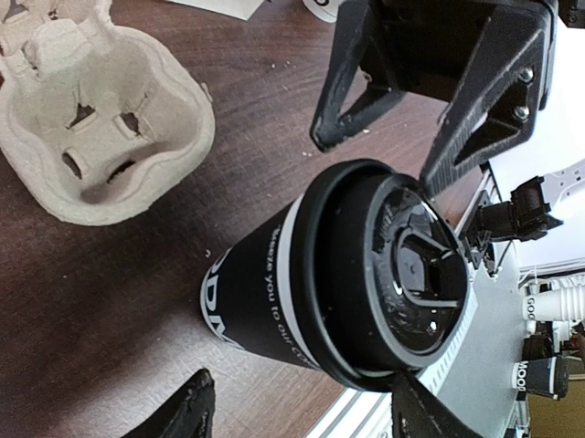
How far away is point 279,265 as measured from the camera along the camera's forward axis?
0.09 metres

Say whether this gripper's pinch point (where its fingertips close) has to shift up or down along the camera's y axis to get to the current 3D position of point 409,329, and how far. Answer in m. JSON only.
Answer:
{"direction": "up", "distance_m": 0.021}

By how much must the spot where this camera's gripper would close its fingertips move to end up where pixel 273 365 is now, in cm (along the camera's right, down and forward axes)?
(-2.0, 4.2, 10.5)

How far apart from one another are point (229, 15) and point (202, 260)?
0.22m

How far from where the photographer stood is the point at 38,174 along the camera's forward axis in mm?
97

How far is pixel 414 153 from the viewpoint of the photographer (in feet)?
1.26

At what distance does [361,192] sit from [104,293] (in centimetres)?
14.4

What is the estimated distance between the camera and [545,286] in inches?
23.72

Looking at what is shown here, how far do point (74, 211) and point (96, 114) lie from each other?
82 mm

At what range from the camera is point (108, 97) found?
0.519 ft

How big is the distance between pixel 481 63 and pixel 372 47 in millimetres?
64

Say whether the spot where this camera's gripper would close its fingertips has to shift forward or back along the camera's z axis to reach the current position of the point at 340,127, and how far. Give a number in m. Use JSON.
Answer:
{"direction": "forward", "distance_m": 0.045}

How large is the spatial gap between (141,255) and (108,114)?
91 millimetres

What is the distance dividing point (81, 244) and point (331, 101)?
5.87 inches

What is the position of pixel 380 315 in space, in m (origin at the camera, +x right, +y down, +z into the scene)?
(0.022, 0.024, 0.080)

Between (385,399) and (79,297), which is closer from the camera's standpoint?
(79,297)

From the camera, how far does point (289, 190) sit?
239 mm

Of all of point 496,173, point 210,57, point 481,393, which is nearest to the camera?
point 210,57

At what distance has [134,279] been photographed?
0.512ft

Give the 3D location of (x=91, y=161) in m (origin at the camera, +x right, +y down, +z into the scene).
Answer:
(-0.122, -0.039, 0.149)

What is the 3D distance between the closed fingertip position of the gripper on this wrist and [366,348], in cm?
2.8

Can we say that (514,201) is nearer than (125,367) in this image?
No

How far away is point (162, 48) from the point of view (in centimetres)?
14.5

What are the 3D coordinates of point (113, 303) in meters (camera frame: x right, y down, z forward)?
(-0.103, 0.042, 0.146)

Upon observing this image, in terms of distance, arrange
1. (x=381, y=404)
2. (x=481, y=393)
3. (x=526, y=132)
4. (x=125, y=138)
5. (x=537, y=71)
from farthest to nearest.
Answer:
(x=481, y=393)
(x=381, y=404)
(x=125, y=138)
(x=526, y=132)
(x=537, y=71)

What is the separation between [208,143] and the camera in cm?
15.4

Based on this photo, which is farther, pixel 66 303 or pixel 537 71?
pixel 66 303
